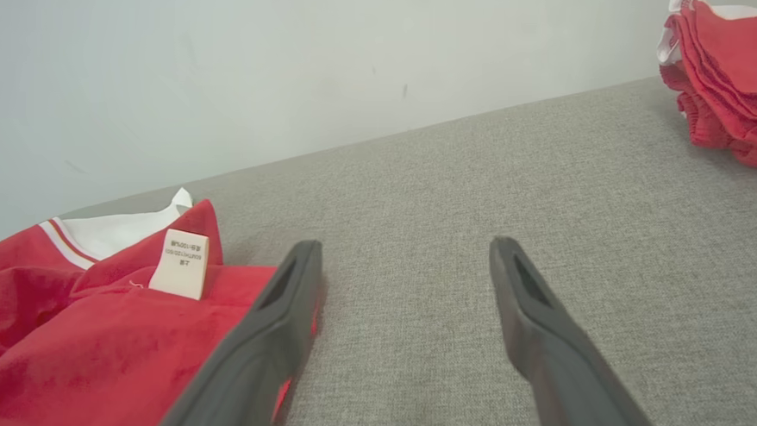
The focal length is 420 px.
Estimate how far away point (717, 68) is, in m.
0.24
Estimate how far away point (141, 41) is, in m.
0.56
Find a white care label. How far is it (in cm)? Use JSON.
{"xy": [180, 271], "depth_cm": 21.2}
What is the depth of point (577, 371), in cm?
7.3
